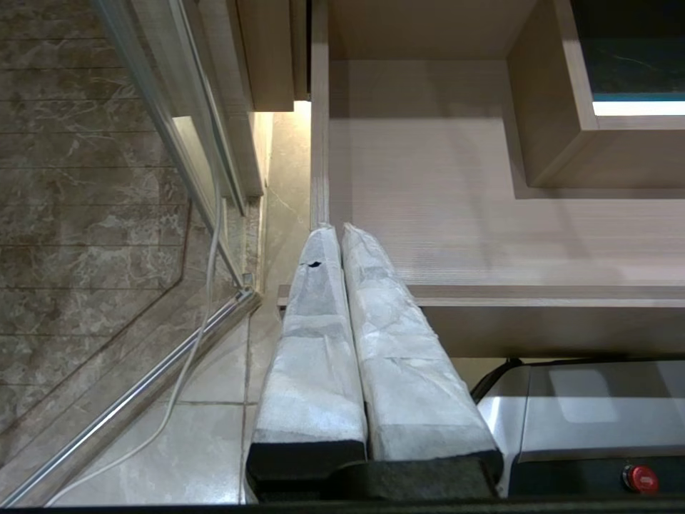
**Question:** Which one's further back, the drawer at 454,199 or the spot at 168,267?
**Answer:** the spot at 168,267

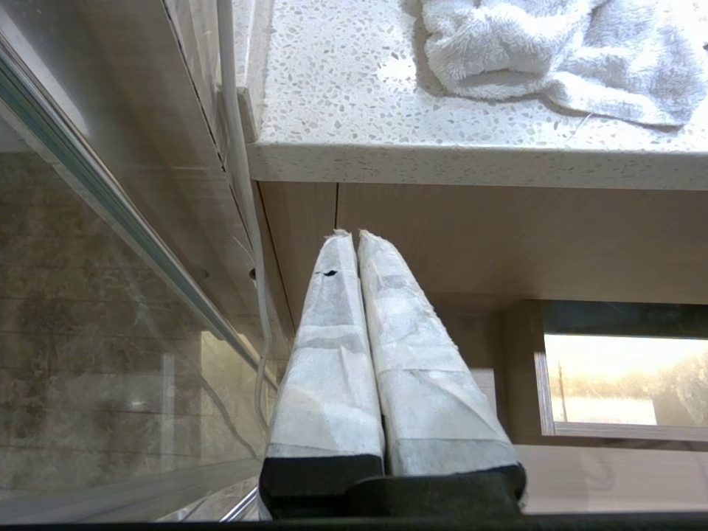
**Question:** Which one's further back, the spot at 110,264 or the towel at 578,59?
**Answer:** the spot at 110,264

